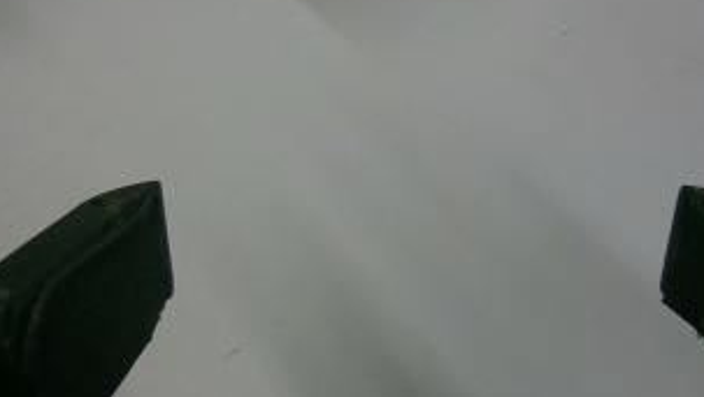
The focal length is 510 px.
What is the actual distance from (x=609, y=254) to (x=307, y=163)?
125 millimetres

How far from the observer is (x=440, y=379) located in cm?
17.3

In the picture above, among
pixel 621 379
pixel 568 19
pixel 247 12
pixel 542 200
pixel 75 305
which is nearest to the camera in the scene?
pixel 75 305

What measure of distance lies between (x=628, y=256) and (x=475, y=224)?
0.189 ft

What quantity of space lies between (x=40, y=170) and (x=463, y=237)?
0.612 ft

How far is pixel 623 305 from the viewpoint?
0.178 m

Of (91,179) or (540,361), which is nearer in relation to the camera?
(540,361)

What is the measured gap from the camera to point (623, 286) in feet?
0.593

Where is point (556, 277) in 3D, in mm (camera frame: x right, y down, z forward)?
(75, 29, 185)

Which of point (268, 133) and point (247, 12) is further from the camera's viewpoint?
point (247, 12)

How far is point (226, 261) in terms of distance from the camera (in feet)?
0.656

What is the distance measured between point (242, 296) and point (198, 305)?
0.055 ft

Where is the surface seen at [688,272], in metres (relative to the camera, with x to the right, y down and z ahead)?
(0.055, 0.012, 0.080)

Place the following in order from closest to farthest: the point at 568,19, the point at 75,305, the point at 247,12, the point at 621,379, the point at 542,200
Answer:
the point at 75,305, the point at 621,379, the point at 542,200, the point at 568,19, the point at 247,12

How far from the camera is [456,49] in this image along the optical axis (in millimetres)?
242

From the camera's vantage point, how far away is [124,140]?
23.3 cm

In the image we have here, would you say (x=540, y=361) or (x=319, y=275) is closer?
(x=540, y=361)

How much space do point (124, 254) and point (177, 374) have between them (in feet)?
0.403

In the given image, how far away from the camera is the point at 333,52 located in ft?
0.814

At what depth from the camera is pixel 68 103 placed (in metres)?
0.247

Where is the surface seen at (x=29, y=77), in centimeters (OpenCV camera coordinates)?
(-16.3, -6.1, 25.7)

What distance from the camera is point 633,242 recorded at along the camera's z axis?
0.188 metres

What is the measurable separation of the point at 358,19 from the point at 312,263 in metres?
0.134
